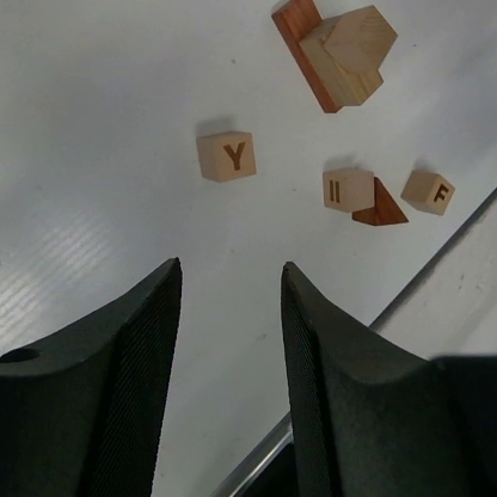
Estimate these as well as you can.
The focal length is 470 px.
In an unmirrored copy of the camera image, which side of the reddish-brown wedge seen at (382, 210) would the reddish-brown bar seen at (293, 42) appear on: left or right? left
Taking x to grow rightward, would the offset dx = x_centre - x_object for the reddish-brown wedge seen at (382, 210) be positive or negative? negative
